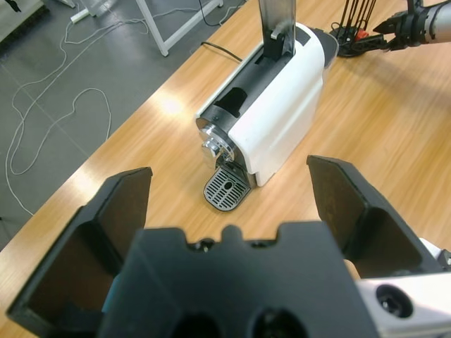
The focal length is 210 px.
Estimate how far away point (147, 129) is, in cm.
55.5
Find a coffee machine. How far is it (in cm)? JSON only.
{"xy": [271, 116], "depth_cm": 27.7}
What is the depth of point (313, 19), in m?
0.584
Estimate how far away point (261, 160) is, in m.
0.334
